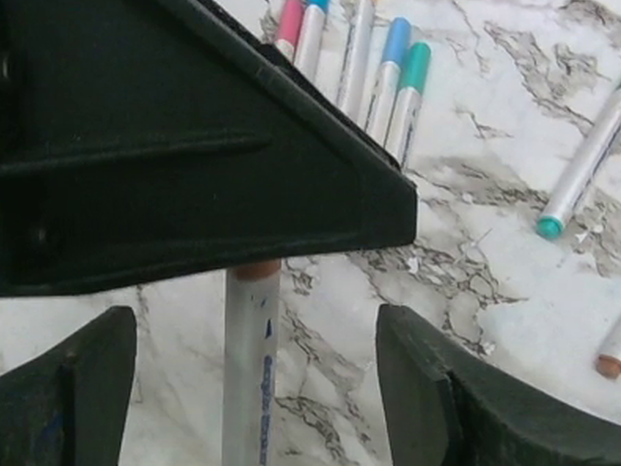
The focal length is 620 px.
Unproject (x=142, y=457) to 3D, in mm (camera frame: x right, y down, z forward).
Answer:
(-86, 114, 310)

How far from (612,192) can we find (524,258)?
2.31 inches

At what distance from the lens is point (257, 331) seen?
143 mm

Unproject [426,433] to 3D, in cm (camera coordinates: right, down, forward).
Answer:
(2.0, 3.4, 10.5)

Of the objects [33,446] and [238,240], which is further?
[238,240]

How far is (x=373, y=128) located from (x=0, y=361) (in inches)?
9.58

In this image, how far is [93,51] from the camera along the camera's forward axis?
10.7cm

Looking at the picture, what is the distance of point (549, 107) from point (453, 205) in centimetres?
7.8

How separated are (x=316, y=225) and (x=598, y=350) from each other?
9.20 inches

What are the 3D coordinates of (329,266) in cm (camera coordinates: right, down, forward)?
(1.0, 1.8, 33.1)

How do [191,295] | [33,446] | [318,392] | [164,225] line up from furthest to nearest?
1. [191,295]
2. [318,392]
3. [164,225]
4. [33,446]

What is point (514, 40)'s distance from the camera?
0.361 meters

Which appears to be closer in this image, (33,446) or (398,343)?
(33,446)

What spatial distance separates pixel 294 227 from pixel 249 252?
0.010 metres

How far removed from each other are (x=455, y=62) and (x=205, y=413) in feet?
0.784

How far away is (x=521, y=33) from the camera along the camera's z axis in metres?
0.362

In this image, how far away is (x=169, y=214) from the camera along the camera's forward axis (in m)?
0.118

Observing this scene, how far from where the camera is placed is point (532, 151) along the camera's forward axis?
33.8 centimetres

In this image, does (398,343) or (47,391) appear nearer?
(47,391)

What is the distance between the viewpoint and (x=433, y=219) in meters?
0.333

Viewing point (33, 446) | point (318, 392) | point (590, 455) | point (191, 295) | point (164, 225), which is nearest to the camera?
point (590, 455)

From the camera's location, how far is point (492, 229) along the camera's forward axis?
327 millimetres

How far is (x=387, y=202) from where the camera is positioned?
0.124m
